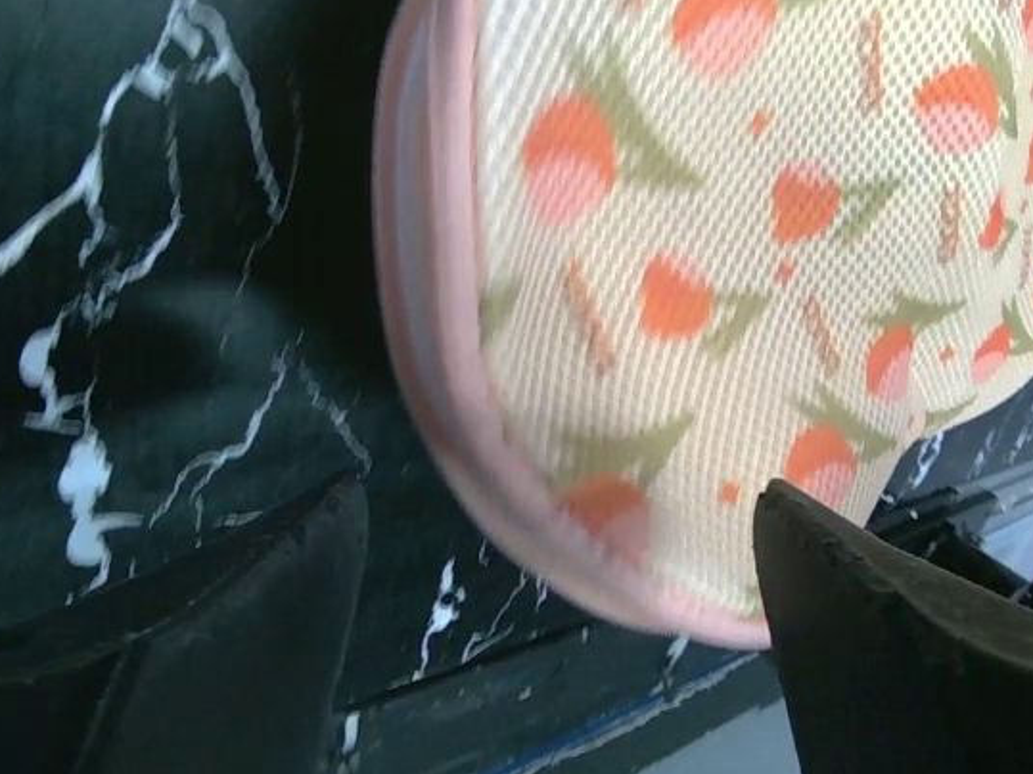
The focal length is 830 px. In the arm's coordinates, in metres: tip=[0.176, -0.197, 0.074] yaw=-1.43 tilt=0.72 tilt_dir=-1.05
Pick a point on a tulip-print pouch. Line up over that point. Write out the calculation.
Tulip-print pouch: at (761, 138)
Where the gripper would land: (556, 485)
Offset right in the picture ~ 0.072 m
Offset up in the picture ~ 0.042 m
Picture right, in the arm's axes = (cos(yaw), sin(yaw)) = (cos(-1.43), sin(-1.43)) = (0.140, -0.990)
Picture up, in the arm's axes = (-sin(yaw), cos(yaw)) = (0.990, 0.140)
Move = offset right * picture right + offset up * picture up = 0.072 * (0.140, -0.990) + 0.042 * (0.990, 0.140) = (0.052, -0.065) m
New position = tip + move = (0.176, -0.197) + (0.052, -0.065) = (0.228, -0.262) m
Distance to move = sqrt(0.052**2 + (-0.065)**2) = 0.083 m
Lined up before moving (within 0.02 m)? 0.083 >= 0.02, so no
